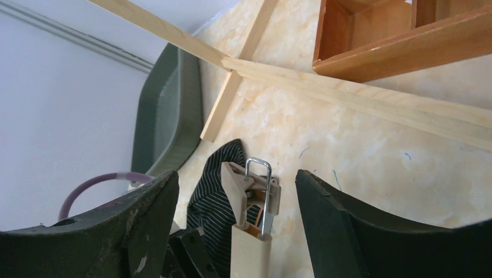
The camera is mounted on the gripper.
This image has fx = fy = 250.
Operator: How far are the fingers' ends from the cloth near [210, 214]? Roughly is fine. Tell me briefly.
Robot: I'd put it at 0.23 metres.
